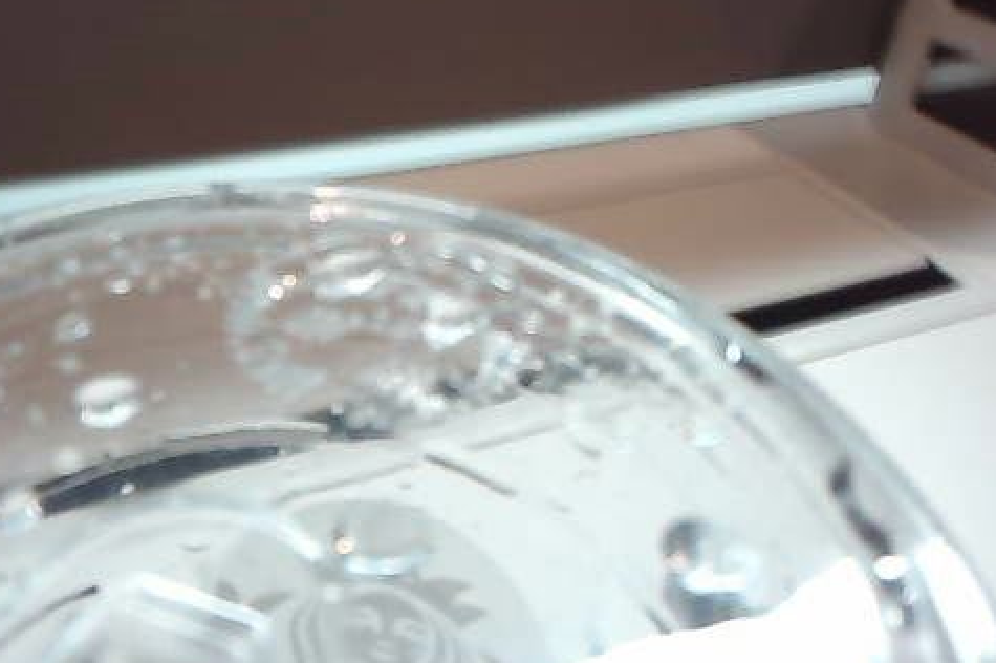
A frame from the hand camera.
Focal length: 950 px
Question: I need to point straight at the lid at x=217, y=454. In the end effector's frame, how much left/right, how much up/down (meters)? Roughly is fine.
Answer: left by 0.04; down by 0.09

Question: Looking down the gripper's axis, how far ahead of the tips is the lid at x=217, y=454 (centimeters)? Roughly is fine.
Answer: 12

